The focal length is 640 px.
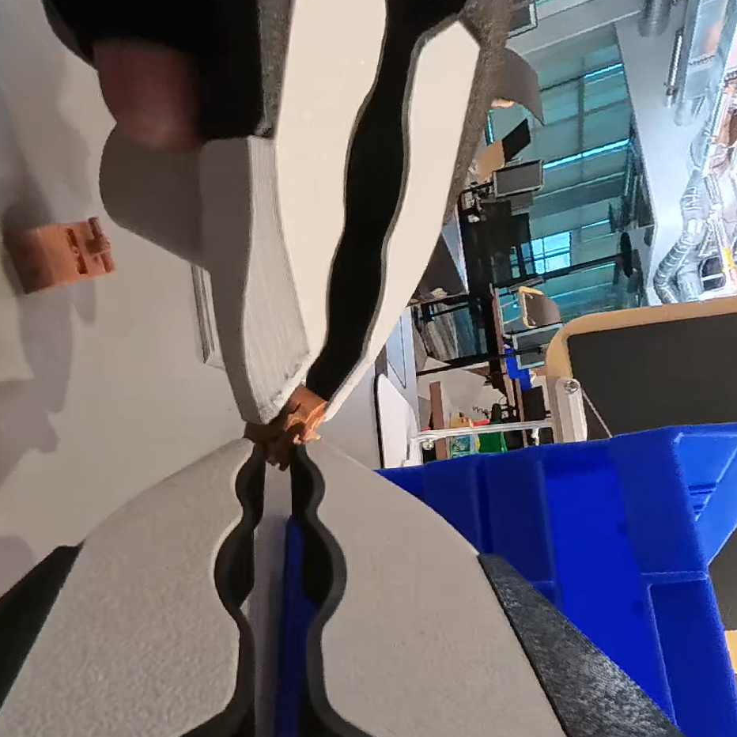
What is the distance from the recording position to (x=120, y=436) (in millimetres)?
205

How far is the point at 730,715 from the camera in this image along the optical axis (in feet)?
0.681

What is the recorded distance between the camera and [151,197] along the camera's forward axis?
0.138 metres

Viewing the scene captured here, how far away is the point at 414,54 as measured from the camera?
0.478 feet

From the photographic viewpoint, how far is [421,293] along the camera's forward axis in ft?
2.346

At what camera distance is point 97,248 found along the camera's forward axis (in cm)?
19.1
